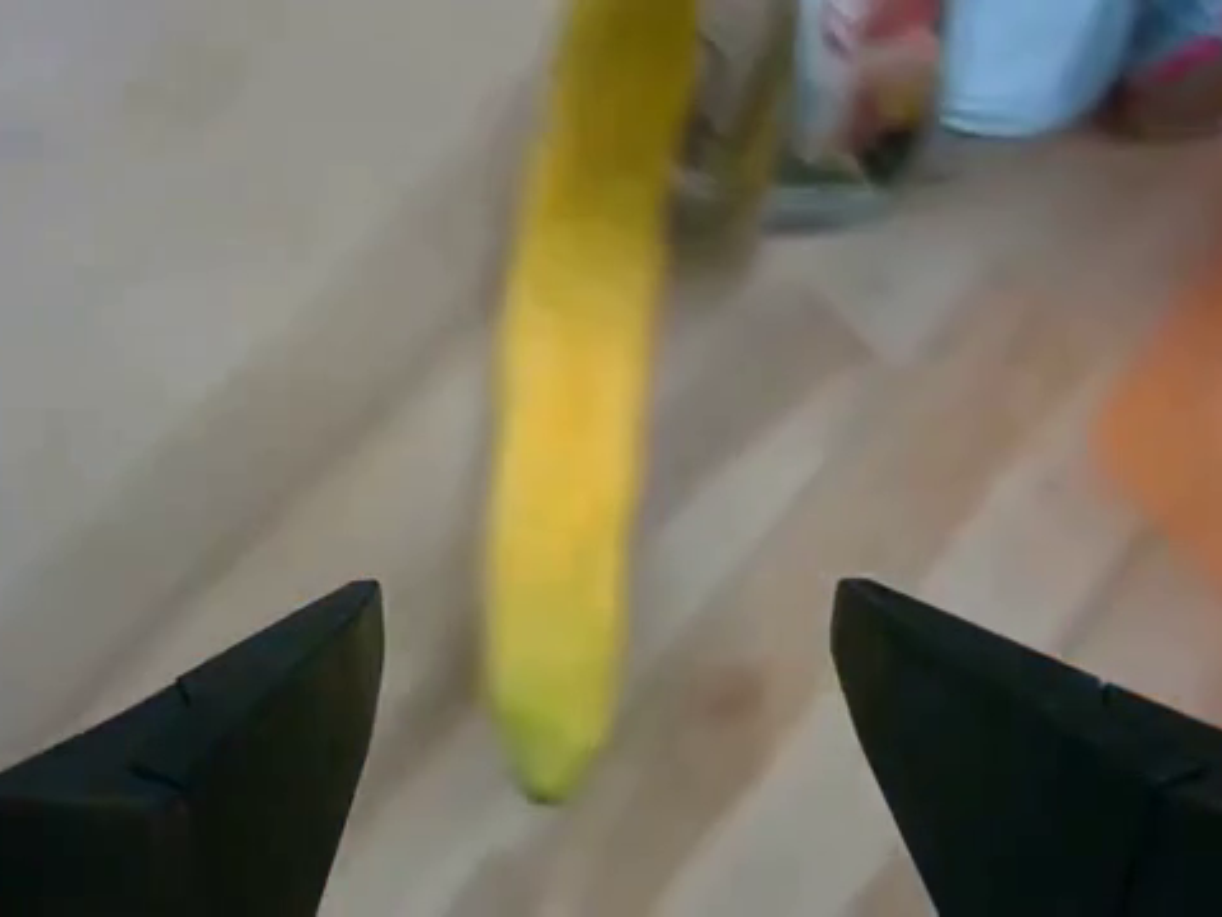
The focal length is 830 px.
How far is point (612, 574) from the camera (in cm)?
20.5
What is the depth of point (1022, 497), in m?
0.238
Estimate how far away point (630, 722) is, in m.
0.218
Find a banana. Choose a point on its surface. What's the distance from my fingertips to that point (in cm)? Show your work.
Where the fingertips would meet: pixel (615, 610), depth ≈ 11.0 cm
Banana: pixel (591, 240), depth ≈ 19.8 cm
Ahead = object depth − fingertip depth = 19.8 − 11.0 = 8.8 cm
Right of the fingertips ≈ 0.3 cm
Down from the fingertips ≈ -7.3 cm
Straight-line distance = √(ahead² + right² + down²) = √(8.8² + 0.3² + (-7.3)²) = 11.4 cm
